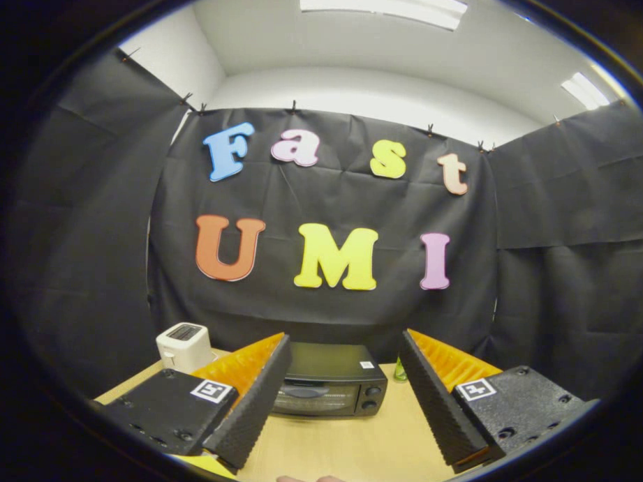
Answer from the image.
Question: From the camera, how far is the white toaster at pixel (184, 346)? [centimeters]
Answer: 50.5 cm

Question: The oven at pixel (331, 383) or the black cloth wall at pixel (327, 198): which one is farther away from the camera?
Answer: The black cloth wall

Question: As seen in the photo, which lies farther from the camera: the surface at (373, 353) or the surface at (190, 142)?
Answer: The surface at (190, 142)

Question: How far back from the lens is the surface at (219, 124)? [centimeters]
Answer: 113.0 cm

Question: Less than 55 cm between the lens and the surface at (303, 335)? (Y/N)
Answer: N

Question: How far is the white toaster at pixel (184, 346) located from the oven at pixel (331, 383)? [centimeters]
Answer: 43.2 cm

